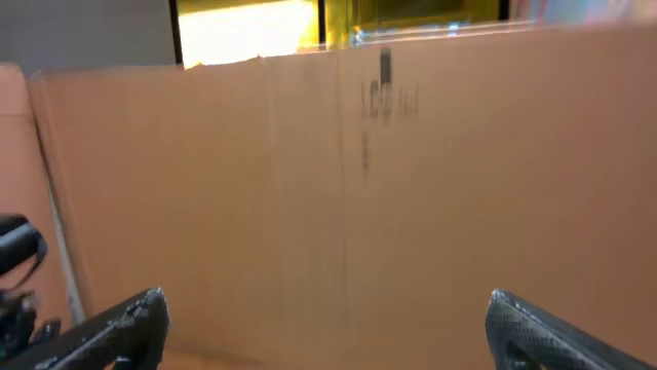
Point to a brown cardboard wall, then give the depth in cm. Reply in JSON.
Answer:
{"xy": [411, 184], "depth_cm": 65.6}

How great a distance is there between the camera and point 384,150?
0.655 m

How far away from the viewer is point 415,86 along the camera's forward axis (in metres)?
0.614

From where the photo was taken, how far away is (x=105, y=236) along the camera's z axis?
937 millimetres

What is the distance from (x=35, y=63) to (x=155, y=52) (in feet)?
4.000

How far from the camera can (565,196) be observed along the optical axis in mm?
587

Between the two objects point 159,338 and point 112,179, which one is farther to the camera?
point 112,179

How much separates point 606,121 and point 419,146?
0.989 ft

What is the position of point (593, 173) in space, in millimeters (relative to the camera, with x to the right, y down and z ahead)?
(461, -18, 567)

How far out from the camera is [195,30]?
2.899 m

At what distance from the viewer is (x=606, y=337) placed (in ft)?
2.028

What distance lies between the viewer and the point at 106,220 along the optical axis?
923mm

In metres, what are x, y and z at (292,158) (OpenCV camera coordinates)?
(-0.072, -0.053, 0.711)

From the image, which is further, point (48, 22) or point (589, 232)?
point (48, 22)

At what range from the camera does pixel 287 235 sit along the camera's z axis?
0.754 meters

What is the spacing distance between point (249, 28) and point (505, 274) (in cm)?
281.0

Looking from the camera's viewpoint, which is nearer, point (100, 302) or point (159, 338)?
point (159, 338)

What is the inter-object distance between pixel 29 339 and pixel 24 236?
0.135 metres
